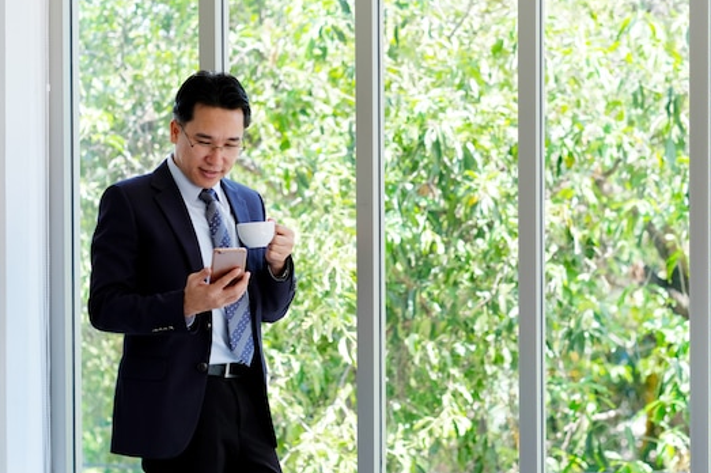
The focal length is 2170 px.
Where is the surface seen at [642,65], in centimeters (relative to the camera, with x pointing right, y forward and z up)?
(69, 524, 41)

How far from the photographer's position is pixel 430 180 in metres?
5.69

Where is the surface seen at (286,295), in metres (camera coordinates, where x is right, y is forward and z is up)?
(-0.17, 5.21, -0.14)

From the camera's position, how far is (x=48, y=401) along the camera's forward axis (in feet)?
21.4

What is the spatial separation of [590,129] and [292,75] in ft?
3.25

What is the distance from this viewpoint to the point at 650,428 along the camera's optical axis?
5.27 meters

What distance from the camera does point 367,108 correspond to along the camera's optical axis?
574 cm

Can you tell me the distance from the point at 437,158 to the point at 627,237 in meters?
0.62

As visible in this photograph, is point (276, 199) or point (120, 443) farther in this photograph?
point (276, 199)

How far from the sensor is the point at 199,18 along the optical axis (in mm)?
6172

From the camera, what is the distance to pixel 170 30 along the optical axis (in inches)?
248

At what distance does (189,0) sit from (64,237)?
2.71 feet

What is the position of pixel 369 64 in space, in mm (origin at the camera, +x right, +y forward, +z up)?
(36, 5737, 455)

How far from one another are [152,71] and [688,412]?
202cm

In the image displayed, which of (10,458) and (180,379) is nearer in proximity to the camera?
(180,379)

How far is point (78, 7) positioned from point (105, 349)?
1038 millimetres

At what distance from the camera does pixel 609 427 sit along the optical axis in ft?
17.5

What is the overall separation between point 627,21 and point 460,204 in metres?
0.69

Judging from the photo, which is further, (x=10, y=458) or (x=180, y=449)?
(x=10, y=458)

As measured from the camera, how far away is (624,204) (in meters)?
5.29

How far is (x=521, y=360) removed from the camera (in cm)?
544
